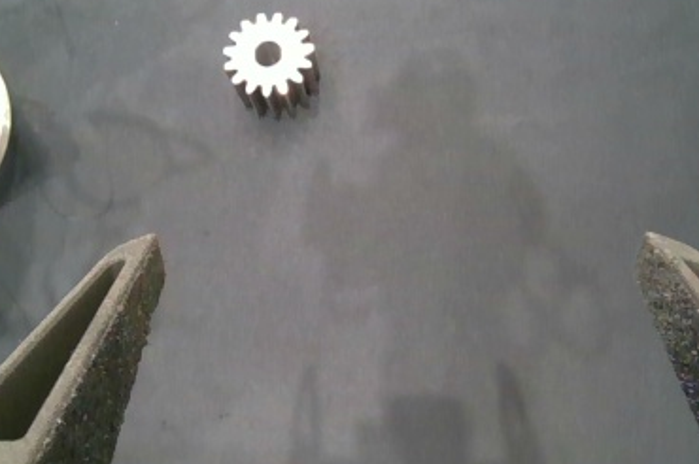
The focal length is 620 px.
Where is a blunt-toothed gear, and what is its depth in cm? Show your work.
Pixel: (269, 55)
Opposite edges: (263, 13), (278, 118)
Apparent size = sqrt((278 - 263)**2 + (118 - 13)**2) = 106 px
Real size ~ 5.6 cm
Depth = focal length * real size / apparent size = 620 * 5.6 / 106 = 32.8 cm
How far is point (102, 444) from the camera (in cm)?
9.5
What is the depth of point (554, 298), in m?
0.330
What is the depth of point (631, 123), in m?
0.342
